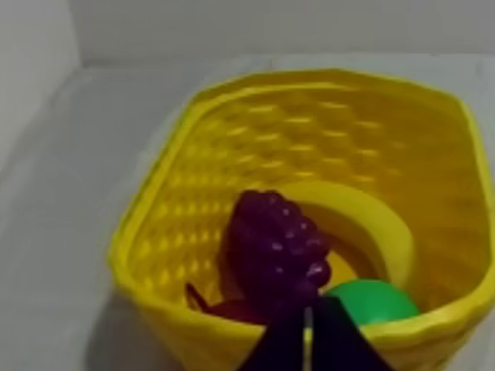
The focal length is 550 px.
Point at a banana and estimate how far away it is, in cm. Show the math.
Location: (351, 216)
Edge pixels: (340, 239), (373, 198)
Size in the image = √((373 - 340)² + (239 - 198)²) = 53 px
Actual size ≈ 3.9 cm
Distance = focal length × actual size / size in the image = 550 × 3.9 / 53 = 40.5 cm
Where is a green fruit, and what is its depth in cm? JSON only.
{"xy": [375, 302], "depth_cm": 29.0}
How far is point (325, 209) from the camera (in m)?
0.39
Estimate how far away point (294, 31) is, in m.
0.68
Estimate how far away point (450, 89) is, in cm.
59.7
